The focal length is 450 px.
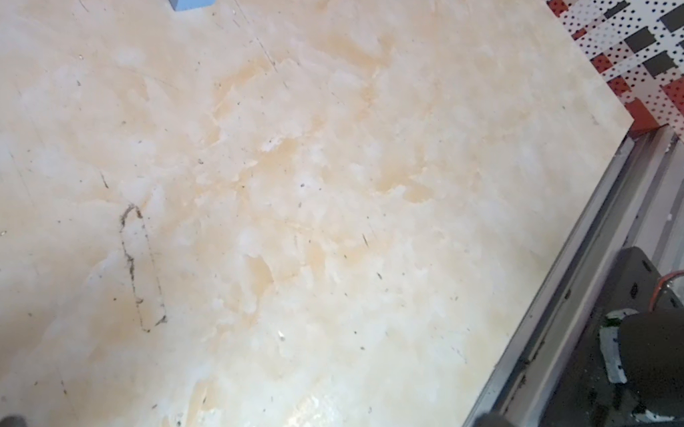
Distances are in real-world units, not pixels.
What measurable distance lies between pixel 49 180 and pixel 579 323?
355mm

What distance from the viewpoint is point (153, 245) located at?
0.207 m

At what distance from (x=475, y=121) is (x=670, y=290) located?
19.6 centimetres

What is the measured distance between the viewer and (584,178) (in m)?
0.445

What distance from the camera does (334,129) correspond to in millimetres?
298

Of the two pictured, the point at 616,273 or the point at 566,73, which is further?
the point at 566,73

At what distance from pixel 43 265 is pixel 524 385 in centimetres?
29.2

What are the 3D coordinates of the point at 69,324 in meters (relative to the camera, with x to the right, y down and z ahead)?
(-0.117, 0.045, 0.177)

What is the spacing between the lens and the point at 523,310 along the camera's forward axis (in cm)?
34.5

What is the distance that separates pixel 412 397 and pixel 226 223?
13.7 centimetres

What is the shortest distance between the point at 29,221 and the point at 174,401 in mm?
99

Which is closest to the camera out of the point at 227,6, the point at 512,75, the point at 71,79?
the point at 71,79

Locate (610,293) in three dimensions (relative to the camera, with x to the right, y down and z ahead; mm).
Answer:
(192, 54, 390)

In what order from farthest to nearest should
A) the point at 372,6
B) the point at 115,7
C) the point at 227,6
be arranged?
the point at 372,6, the point at 227,6, the point at 115,7

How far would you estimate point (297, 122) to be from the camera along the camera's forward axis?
28.2 cm

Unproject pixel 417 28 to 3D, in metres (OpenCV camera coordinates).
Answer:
(0.058, -0.143, 0.383)

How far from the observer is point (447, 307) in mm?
305

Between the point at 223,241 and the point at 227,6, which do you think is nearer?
the point at 223,241

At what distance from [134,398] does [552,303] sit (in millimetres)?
299

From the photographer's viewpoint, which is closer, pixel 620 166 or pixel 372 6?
pixel 372 6

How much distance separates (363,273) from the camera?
10.84 inches

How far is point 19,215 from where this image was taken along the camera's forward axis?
0.575 feet

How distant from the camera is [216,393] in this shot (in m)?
0.206
